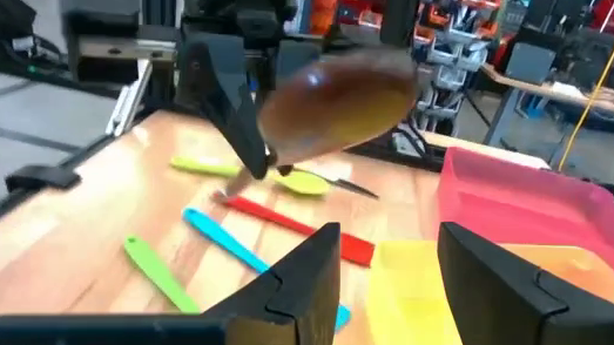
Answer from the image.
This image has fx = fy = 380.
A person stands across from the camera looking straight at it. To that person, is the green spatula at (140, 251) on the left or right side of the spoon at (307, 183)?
right
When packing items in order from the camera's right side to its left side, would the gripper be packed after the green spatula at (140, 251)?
no
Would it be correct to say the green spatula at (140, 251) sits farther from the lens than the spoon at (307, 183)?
no
